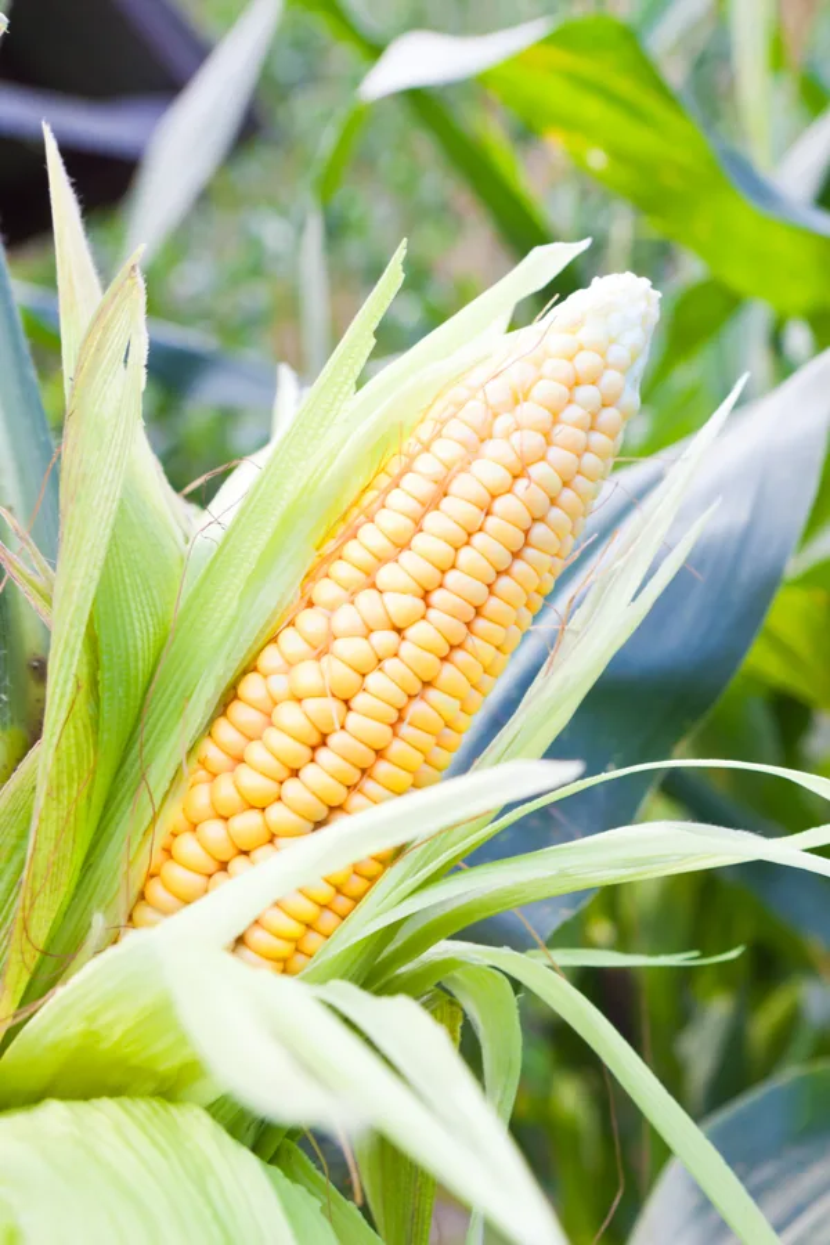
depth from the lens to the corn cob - 31.8 cm
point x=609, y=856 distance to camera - 30.4 cm
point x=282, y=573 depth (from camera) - 33.0 cm
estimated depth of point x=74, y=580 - 29.1 cm
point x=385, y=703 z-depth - 31.9 cm
